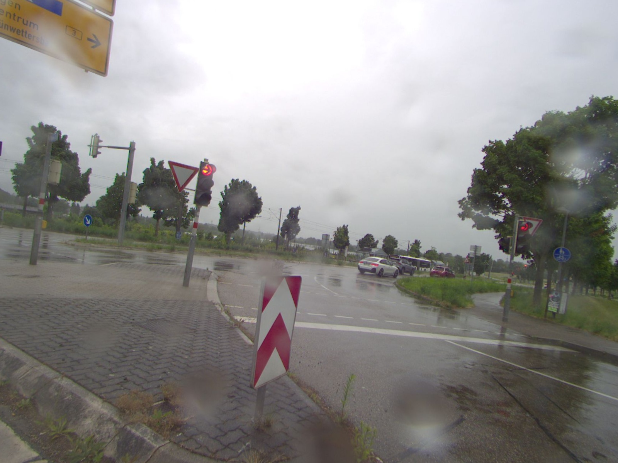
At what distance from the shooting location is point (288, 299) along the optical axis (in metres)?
11.0

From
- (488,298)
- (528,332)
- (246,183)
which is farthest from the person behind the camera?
(246,183)

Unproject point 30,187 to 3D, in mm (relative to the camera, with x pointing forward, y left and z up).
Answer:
(35637, 26430, 4015)

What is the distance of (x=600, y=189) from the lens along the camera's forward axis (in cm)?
1616

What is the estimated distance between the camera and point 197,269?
14.1 meters

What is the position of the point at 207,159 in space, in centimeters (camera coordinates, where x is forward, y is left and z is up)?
(1028, 276, 187)

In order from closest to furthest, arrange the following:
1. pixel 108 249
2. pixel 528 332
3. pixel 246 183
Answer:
pixel 528 332 < pixel 108 249 < pixel 246 183

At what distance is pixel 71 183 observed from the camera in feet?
121

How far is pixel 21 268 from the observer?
9191mm

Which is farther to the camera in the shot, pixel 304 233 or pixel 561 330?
pixel 561 330

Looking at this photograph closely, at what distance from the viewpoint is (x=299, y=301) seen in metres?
11.0

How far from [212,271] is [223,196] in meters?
37.1

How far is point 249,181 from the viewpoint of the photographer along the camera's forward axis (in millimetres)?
51372

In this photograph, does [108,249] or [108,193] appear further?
[108,193]

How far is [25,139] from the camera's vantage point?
1434 inches

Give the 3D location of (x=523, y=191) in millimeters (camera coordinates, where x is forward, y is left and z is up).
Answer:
(16876, -9329, 1679)

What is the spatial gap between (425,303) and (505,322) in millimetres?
4324

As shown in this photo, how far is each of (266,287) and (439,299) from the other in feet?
25.0

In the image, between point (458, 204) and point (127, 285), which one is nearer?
point (127, 285)

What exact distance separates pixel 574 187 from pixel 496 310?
6.01m

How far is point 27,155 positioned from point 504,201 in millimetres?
40606

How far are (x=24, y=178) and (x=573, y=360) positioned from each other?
136ft

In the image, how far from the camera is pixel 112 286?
27.9 ft
